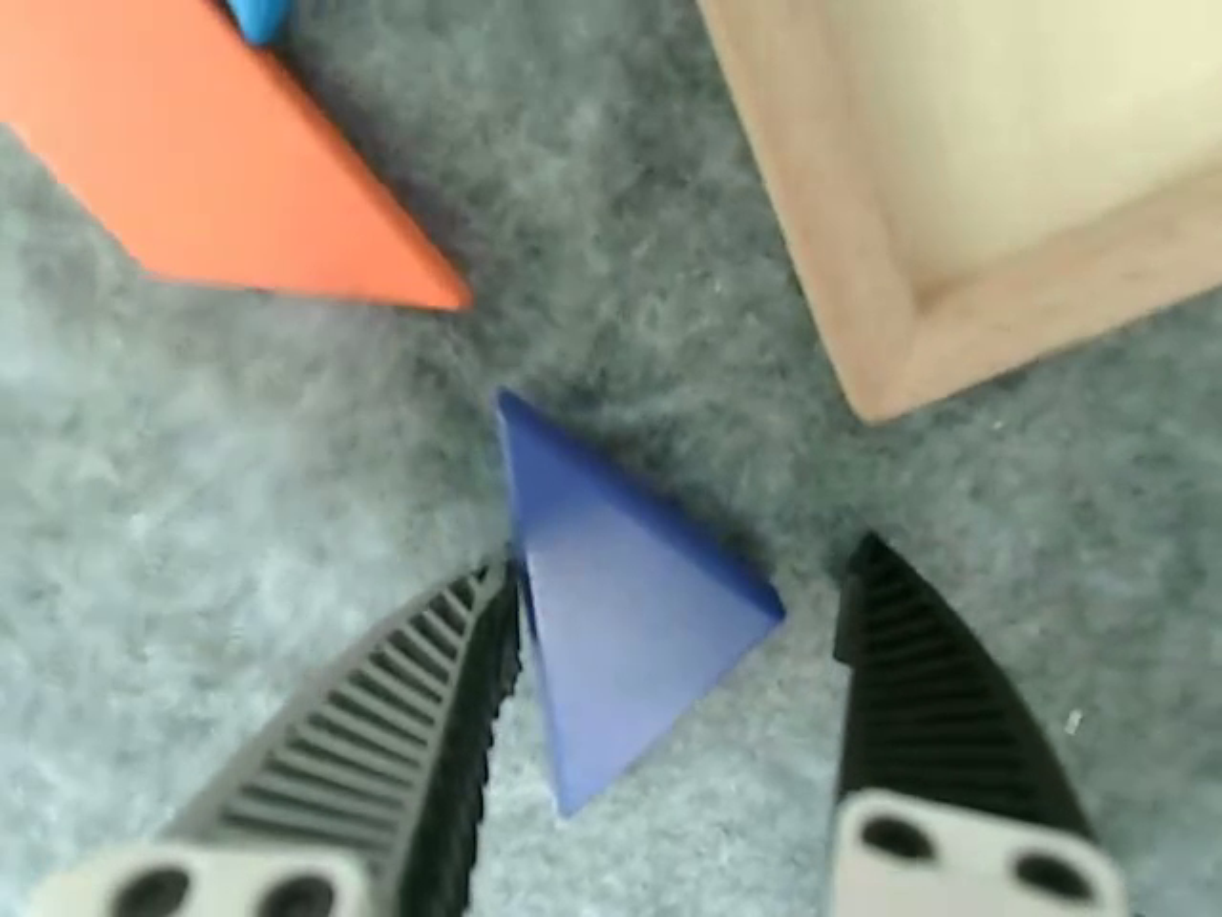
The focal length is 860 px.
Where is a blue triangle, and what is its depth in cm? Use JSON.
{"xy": [629, 621], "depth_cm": 11.8}
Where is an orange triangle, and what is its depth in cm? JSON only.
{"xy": [230, 165], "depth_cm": 9.5}
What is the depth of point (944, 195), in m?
0.101
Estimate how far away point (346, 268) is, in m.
0.099
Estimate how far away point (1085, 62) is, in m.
0.096
